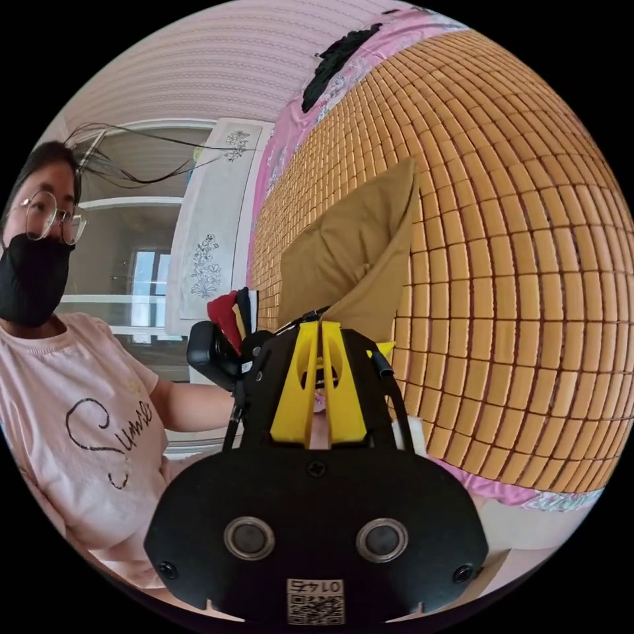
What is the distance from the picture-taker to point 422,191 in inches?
6.40

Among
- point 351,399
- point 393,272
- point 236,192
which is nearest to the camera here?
point 351,399

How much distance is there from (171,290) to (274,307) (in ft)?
2.559

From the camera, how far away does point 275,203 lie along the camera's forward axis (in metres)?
0.672

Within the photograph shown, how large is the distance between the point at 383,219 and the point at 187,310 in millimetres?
1104

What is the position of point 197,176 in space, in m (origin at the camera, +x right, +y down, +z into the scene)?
(-0.793, -0.970, 0.822)

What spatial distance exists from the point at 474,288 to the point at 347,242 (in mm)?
184

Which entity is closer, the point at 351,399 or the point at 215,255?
the point at 351,399

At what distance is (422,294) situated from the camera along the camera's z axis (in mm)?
176

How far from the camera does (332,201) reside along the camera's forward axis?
0.312m

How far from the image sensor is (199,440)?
1173mm

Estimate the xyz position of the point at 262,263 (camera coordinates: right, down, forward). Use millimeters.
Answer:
(-244, -265, 758)

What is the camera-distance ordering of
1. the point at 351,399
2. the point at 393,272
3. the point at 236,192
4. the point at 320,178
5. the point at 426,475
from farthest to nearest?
the point at 236,192 > the point at 320,178 > the point at 393,272 > the point at 351,399 > the point at 426,475

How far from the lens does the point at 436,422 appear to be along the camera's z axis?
0.497ft

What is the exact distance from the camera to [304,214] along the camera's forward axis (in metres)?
0.407

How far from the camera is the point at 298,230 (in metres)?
0.437

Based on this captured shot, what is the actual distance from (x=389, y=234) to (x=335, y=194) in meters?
0.181

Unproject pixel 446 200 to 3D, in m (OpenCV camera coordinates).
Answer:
(0.135, -0.130, 0.141)

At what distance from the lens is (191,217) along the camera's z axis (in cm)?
85.6

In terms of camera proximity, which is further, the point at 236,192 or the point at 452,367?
the point at 236,192

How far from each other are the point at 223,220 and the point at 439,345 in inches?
48.57

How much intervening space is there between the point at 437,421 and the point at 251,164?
1.544 metres

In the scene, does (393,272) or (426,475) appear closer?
(426,475)
